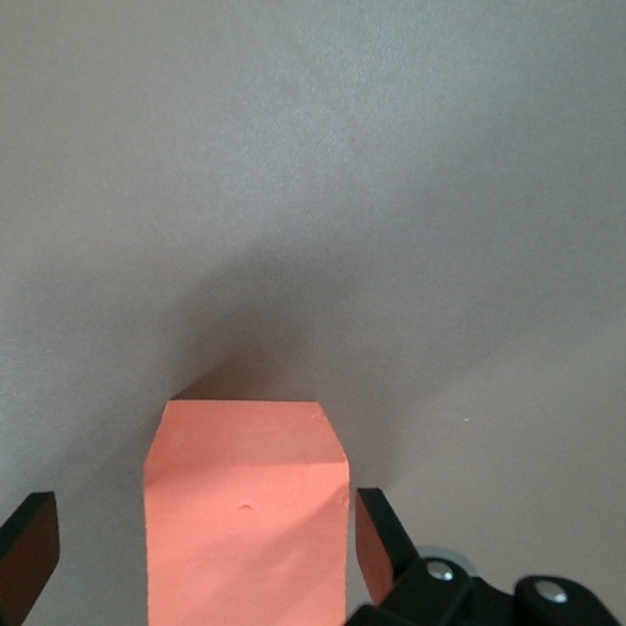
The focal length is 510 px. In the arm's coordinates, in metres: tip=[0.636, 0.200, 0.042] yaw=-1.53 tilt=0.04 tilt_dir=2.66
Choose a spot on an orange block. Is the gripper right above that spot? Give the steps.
Orange block: at (247, 479)
Going straight down, the gripper lands at: (207, 498)
Gap right in the image ≈ 0.013 m
Gap up in the image ≈ 0.010 m
Image right, in the arm's axes = (cos(yaw), sin(yaw)) = (cos(-1.53), sin(-1.53)) = (0.041, -0.999)
Image up, in the arm's axes = (-sin(yaw), cos(yaw)) = (0.999, 0.041)
Move = gap right · image right + gap up · image up = 0.013 · (0.041, -0.999) + 0.010 · (0.999, 0.041) = (0.011, -0.013) m
Target = tip + move = (0.636, 0.200) + (0.011, -0.013) = (0.647, 0.187) m
Distance to move = √(0.011² + (-0.013)²) = 0.017 m
Lined up (within 0.02 m)? 0.017 < 0.02, so yes
